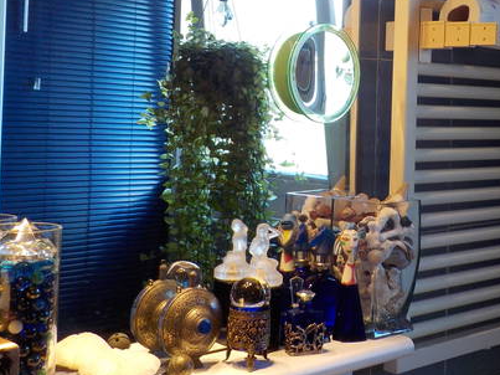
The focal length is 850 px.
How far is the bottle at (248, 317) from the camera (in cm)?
107.7
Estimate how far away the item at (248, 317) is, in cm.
107.7
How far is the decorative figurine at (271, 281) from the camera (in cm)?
117.0
